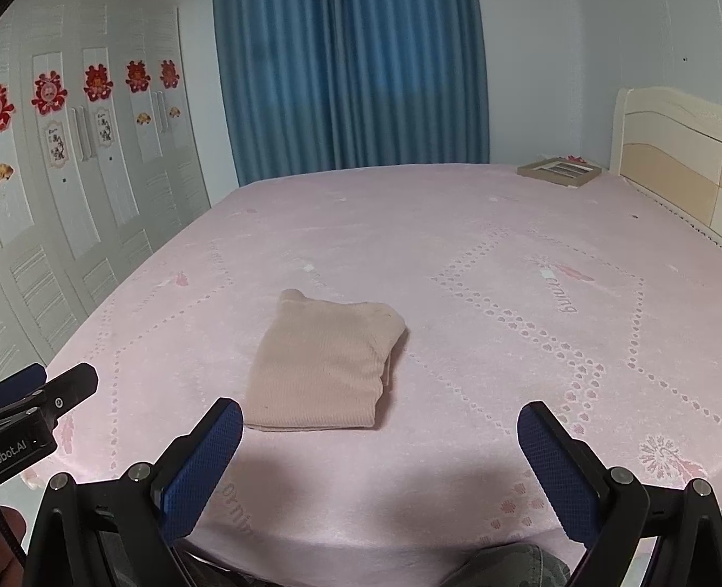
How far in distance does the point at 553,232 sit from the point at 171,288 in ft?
3.479

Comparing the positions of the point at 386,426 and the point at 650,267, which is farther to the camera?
the point at 650,267

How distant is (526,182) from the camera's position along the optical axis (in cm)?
124.4

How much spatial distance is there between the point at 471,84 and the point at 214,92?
1846mm

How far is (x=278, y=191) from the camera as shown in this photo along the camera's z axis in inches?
57.70

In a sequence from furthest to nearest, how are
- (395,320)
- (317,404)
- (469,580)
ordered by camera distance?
(395,320) → (317,404) → (469,580)

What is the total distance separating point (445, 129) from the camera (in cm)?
198.9

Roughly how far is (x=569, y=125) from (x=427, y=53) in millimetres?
1071

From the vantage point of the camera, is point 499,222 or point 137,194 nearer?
point 499,222

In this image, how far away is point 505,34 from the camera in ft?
5.043

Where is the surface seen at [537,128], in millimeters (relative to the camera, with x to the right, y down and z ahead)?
(1166, -1134, 1836)

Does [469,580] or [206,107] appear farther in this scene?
[206,107]

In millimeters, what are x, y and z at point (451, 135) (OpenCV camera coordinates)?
(587, -1065, 2004)

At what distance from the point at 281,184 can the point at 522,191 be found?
1124 mm

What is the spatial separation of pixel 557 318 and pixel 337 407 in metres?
0.414

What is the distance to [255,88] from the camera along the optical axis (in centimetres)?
195.1

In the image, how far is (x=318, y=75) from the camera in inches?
73.97

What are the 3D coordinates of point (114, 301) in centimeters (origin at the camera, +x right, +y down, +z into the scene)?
(-74.0, 1.4, 80.0)

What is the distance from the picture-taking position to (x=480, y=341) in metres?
0.500

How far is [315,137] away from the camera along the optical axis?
212.1 cm

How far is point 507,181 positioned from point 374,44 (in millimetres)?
1349

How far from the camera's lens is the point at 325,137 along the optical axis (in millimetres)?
2114

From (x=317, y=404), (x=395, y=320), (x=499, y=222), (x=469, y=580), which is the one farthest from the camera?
(x=499, y=222)
